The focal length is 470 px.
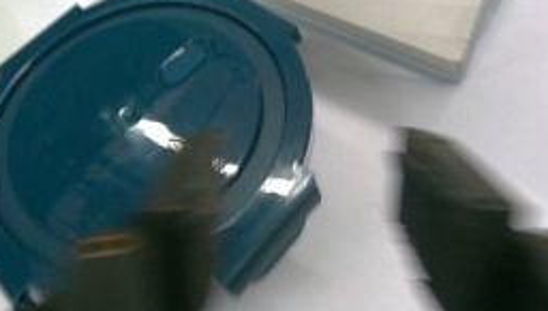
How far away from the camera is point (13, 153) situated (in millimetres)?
185

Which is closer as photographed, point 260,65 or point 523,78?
point 260,65

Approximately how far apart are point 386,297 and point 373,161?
0.068 meters

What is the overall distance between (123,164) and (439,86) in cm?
17.5

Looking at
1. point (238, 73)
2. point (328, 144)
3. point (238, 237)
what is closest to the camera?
point (238, 237)

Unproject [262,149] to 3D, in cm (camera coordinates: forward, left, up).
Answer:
(17.1, 0.4, 0.2)

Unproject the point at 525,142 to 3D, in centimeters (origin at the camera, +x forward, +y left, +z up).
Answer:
(23.4, -12.7, 0.7)

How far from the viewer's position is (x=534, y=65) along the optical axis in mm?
254

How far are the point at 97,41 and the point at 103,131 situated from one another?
0.049 meters

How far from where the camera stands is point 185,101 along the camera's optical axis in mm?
185

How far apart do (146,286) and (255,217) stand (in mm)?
92

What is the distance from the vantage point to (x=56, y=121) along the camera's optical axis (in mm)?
188

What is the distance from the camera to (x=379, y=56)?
27.0cm

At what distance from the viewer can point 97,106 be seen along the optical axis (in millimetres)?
189

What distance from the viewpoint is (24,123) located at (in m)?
0.191

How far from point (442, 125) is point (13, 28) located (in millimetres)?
293

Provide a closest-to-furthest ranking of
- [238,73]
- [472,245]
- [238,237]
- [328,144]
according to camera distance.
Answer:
[472,245]
[238,237]
[238,73]
[328,144]

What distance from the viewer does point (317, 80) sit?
0.270m

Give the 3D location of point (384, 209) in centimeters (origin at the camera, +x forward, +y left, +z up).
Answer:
(23.0, -5.4, -2.6)

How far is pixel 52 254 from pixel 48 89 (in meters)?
0.075

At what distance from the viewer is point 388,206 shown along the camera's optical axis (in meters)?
0.230

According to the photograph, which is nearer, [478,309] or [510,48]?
[478,309]

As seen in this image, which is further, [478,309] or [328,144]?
[328,144]
